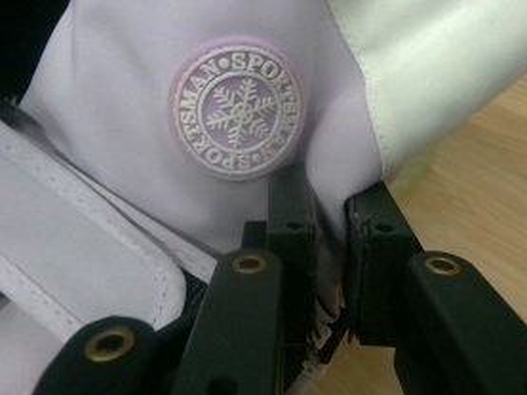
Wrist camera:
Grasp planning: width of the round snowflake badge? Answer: 30 mm.
